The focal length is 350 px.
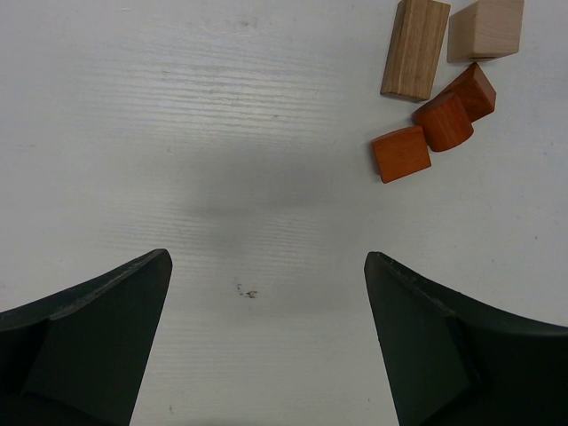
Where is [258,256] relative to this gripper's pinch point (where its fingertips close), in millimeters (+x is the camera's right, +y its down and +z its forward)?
(-10, 11, 106)

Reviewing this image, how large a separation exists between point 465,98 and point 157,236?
231mm

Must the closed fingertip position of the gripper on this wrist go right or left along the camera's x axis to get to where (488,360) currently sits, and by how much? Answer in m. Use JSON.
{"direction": "right", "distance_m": 0.044}

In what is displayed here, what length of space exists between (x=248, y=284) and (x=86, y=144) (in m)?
0.146

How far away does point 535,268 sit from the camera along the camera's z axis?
0.284 m

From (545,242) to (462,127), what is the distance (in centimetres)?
13.8

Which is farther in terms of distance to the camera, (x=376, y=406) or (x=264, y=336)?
(x=376, y=406)

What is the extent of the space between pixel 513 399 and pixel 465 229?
23.5 cm

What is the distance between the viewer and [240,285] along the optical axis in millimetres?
259

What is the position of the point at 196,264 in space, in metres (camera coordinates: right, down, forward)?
(-0.061, 0.034, 0.252)

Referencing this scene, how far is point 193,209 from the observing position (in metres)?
0.242

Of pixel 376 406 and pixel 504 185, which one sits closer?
pixel 504 185

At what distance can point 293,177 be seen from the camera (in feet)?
0.803

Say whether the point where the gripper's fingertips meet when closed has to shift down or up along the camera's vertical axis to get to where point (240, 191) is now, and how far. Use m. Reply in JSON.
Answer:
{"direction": "up", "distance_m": 0.036}

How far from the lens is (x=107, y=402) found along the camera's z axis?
0.321 feet

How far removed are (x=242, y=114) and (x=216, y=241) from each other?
91 mm

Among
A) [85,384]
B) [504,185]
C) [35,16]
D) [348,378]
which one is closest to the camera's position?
[85,384]

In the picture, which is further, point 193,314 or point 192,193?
point 193,314

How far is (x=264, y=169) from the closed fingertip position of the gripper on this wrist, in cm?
10.5

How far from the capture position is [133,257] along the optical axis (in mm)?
245

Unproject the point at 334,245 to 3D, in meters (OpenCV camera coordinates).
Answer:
(0.040, 0.020, 0.260)

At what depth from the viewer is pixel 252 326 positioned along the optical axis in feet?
0.878

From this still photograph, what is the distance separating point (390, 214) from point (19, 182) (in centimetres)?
25.8

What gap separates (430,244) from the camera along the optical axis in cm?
26.8

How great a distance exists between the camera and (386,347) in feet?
0.403

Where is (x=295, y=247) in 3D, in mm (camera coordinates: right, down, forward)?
(11, 21, 257)

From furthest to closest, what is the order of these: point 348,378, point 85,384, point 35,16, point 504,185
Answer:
point 348,378, point 504,185, point 35,16, point 85,384
